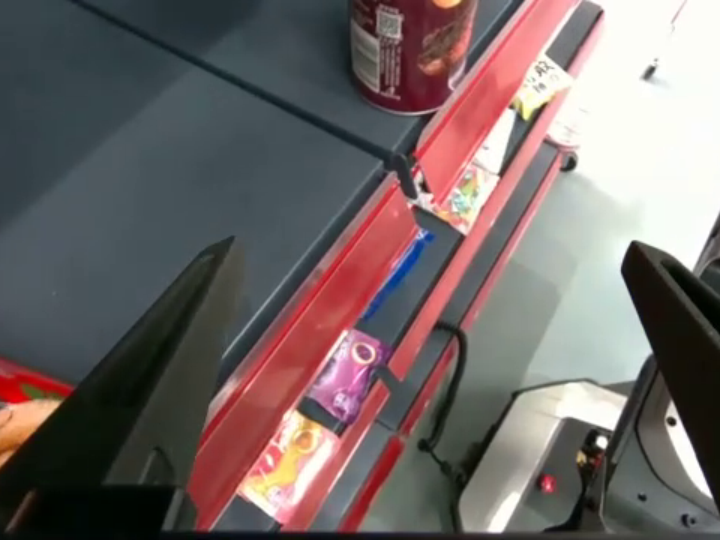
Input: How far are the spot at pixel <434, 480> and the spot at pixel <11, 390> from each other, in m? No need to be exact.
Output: 0.99 m.
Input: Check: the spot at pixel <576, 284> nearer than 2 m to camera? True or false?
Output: True.
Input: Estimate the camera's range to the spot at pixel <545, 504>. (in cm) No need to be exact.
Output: 84 cm.
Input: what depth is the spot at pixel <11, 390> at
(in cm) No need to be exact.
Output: 18 cm.
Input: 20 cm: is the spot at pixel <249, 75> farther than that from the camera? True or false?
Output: True.
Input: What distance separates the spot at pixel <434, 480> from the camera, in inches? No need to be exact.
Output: 41 in.
